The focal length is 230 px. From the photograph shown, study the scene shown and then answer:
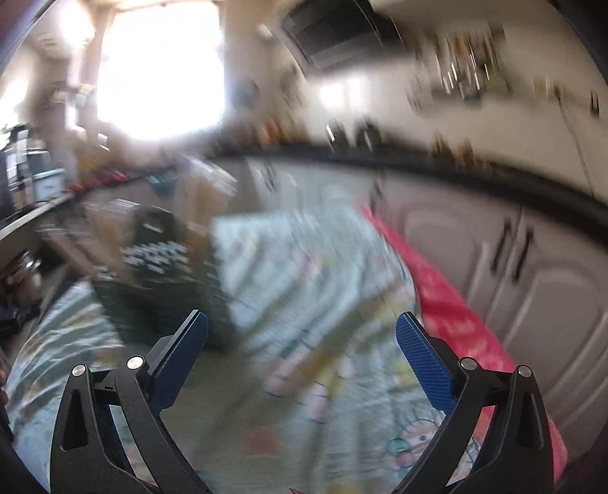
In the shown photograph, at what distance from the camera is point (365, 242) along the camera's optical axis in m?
0.48

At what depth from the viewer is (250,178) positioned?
1.49m

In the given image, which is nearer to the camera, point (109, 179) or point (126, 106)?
point (109, 179)

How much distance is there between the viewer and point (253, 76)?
1.75 meters

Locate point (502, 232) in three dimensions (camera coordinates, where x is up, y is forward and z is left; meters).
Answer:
(0.038, 0.365, -0.433)

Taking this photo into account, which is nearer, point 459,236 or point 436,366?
point 436,366

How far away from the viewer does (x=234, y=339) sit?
26.4 cm

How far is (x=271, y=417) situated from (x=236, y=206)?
160.5cm

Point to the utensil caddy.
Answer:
(160,266)

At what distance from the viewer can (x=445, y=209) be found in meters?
0.48

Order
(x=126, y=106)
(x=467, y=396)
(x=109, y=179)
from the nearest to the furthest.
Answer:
(x=467, y=396) → (x=109, y=179) → (x=126, y=106)

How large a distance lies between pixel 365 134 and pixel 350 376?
1.18 metres

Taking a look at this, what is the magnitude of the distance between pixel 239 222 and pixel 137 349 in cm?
45.7

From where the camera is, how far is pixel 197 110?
165.1cm

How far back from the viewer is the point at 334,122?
4.666ft

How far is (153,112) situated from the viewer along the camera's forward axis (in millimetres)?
1460

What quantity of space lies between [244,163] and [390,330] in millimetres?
1537

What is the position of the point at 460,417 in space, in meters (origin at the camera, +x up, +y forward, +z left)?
(-0.044, 0.039, -0.042)
